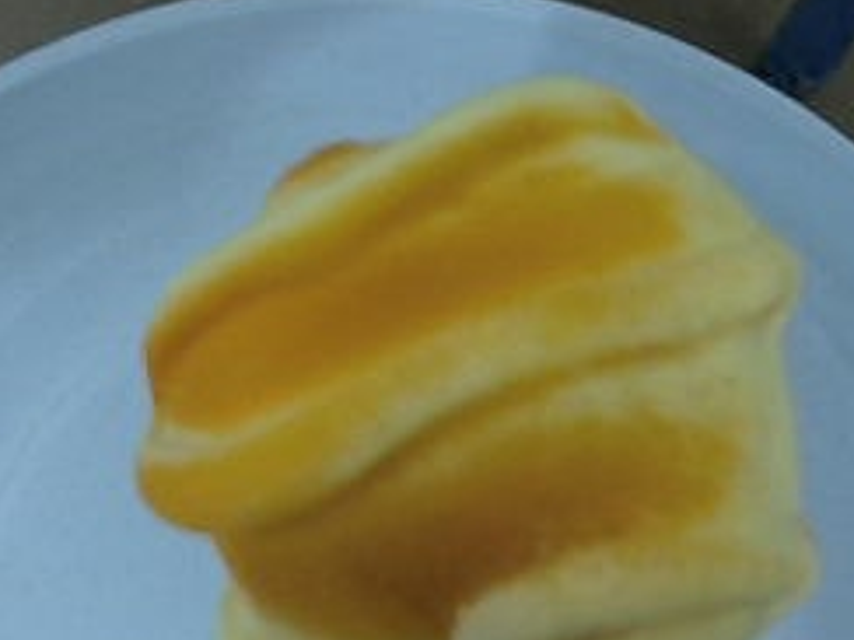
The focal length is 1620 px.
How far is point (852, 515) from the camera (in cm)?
22.8
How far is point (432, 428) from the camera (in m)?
0.133
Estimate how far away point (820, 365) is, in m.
0.224
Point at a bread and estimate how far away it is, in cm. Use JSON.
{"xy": [477, 442], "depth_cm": 13.2}
